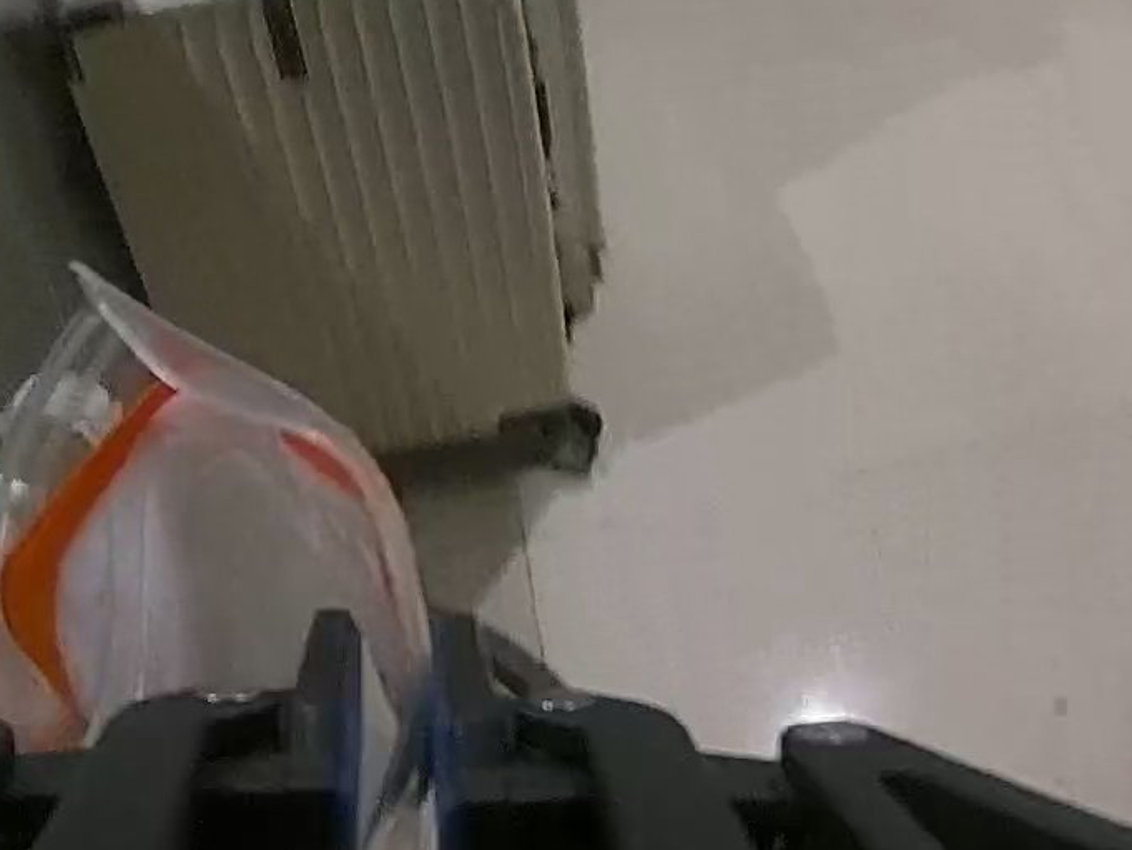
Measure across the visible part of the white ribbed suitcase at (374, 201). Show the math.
Physical size ≈ 33.5 cm
Endpoints: (130, 246), (549, 169)
Size in the image = √((549 - 130)² + (246 - 169)²) = 426 px
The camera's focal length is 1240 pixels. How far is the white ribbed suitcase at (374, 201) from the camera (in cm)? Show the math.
Depth = focal length × physical size / size in the image = 1240 × 33.5 / 426 = 97.5 cm
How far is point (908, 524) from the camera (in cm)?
101.9
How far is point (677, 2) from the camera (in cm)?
181.7
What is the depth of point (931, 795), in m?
0.078
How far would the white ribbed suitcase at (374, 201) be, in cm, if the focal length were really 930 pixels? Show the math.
Depth = focal length × physical size / size in the image = 930 × 33.5 / 426 = 73.1 cm
